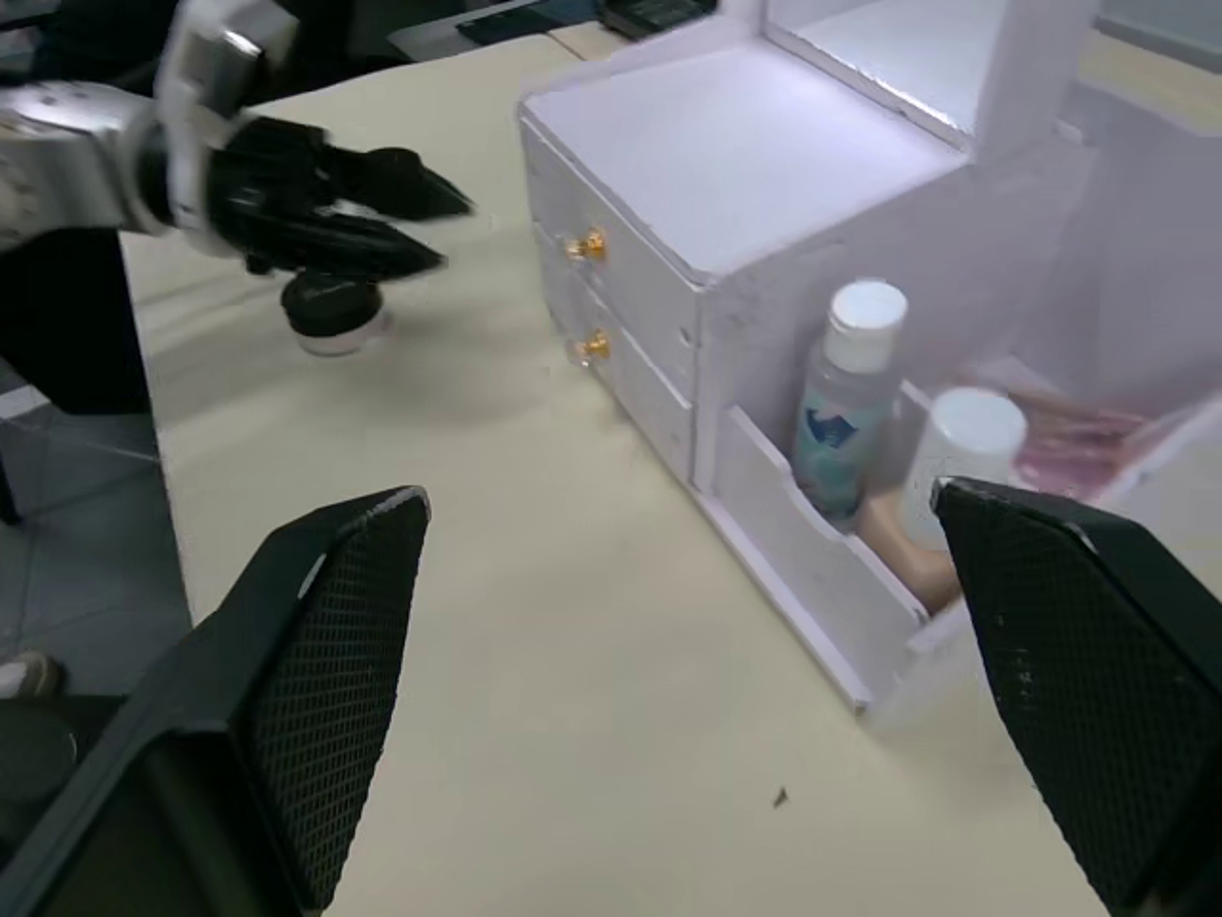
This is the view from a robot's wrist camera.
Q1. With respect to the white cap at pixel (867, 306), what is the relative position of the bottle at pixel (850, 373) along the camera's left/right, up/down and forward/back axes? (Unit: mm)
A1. 2mm left, 19mm down, 10mm forward

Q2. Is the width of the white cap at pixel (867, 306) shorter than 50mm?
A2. yes

